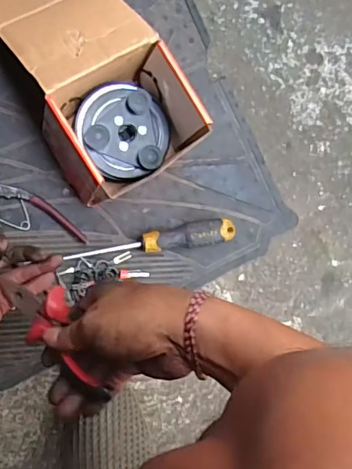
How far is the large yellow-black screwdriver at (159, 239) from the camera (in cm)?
58.5
